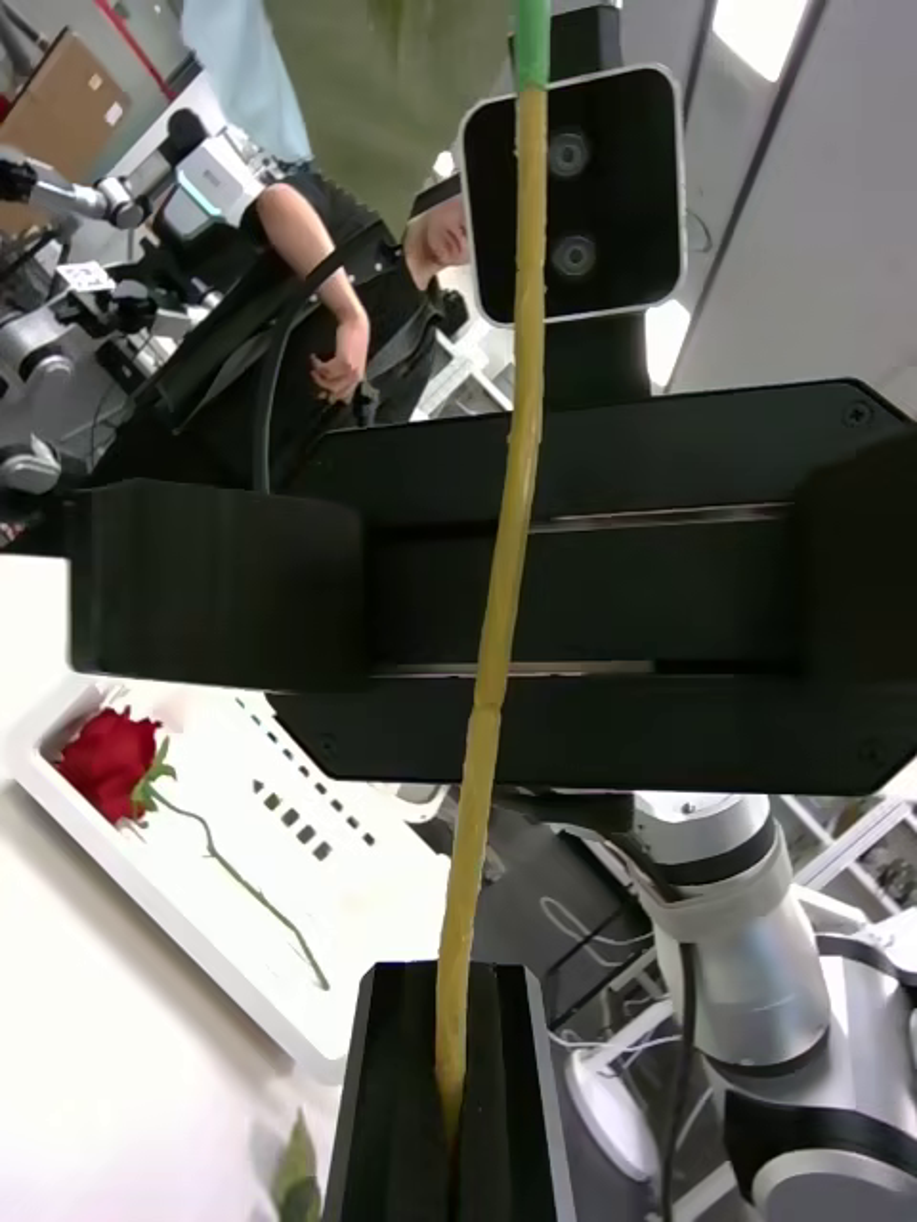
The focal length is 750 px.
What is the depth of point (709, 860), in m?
0.309
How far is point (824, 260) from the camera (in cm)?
293.4
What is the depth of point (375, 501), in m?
0.131
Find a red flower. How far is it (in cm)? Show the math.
Pixel: (106, 760)
Edges: (96, 809), (117, 712)
Apparent size = sqrt((117 - 96)**2 + (809 - 712)**2) = 99 px
Actual size ~ 7.7 cm
Distance from the camera = focal length * actual size / apparent size = 750 * 7.7 / 99 = 58.3 cm
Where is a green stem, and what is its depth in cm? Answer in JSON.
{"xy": [323, 982], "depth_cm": 67.2}
